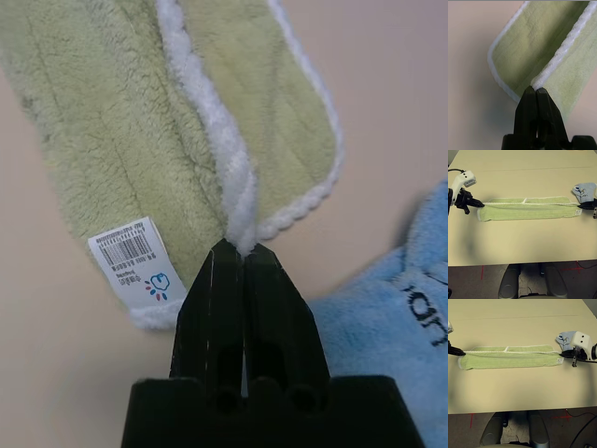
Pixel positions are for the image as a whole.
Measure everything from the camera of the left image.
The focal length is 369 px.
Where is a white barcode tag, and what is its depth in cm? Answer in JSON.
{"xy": [136, 264], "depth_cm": 13.8}
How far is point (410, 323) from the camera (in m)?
0.131
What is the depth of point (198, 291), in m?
0.097
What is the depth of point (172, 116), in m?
0.142
